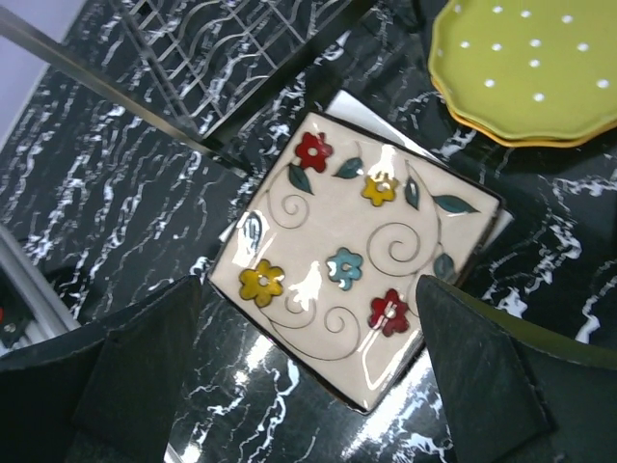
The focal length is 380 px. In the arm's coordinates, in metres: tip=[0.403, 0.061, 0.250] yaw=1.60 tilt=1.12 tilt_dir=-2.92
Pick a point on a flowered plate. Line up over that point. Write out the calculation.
Flowered plate: pixel (352, 216)
Going straight down, the gripper lands at: (391, 302)
Gap right in the picture ≈ -0.034 m
Gap up in the picture ≈ 0.081 m
Picture right, in the arm's axes = (cos(yaw), sin(yaw)) = (cos(1.60), sin(1.60)) = (-0.029, 1.000)
Picture up, in the arm's axes = (-sin(yaw), cos(yaw)) = (-1.000, -0.029)
Move = gap right * picture right + gap up * picture up = -0.034 * (-0.029, 1.000) + 0.081 * (-1.000, -0.029) = (-0.080, -0.036) m
Target = tip + move = (0.403, 0.061) + (-0.080, -0.036) = (0.323, 0.025) m
Length of the move = sqrt((-0.080)^2 + (-0.036)^2) = 0.088 m
Lined up before the move (within 0.02 m)? 0.088 >= 0.02, so no
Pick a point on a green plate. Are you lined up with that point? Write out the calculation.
Green plate: pixel (525, 68)
Going straight down, the gripper lands at: (391, 302)
Gap right in the picture ≈ 0.128 m
Gap up in the picture ≈ 0.203 m
Picture right, in the arm's axes = (cos(yaw), sin(yaw)) = (cos(1.60), sin(1.60)) = (-0.029, 1.000)
Picture up, in the arm's axes = (-sin(yaw), cos(yaw)) = (-1.000, -0.029)
Move = gap right * picture right + gap up * picture up = 0.128 * (-0.029, 1.000) + 0.203 * (-1.000, -0.029) = (-0.207, 0.122) m
Target = tip + move = (0.403, 0.061) + (-0.207, 0.122) = (0.196, 0.183) m
Length of the move = sqrt((-0.207)^2 + 0.122^2) = 0.240 m
Lined up (within 0.02 m)? 0.240 >= 0.02, so no
